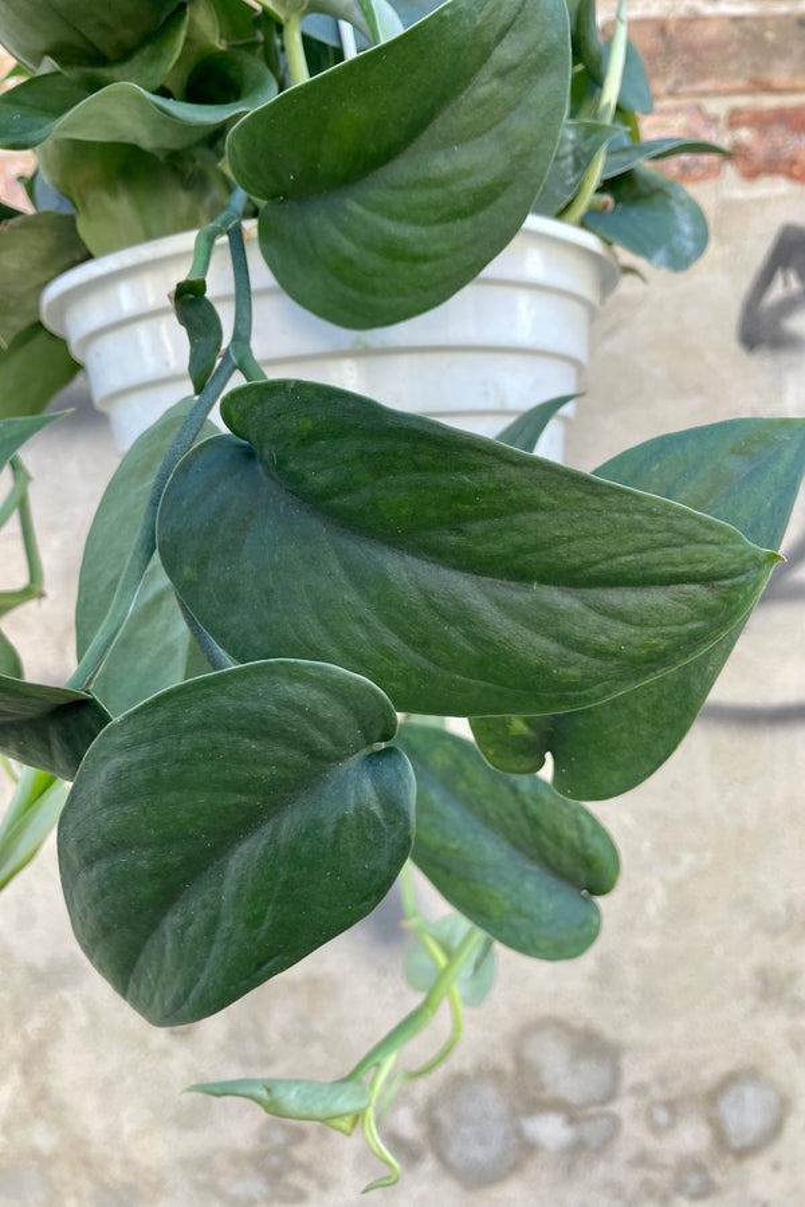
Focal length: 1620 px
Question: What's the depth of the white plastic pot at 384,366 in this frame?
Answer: The distance from the camera to the white plastic pot at 384,366 is 495 mm.

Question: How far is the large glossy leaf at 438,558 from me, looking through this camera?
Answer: From the lens, the large glossy leaf at 438,558 is about 340 mm away.

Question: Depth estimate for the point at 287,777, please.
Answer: From where the picture was taken, the point at 287,777 is about 325 mm away.

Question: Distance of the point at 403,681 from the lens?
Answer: Looking through the camera, the point at 403,681 is about 345 mm away.

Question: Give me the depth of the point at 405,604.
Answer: The point at 405,604 has a depth from the camera of 344 mm.

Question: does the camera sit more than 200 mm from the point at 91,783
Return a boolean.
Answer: True

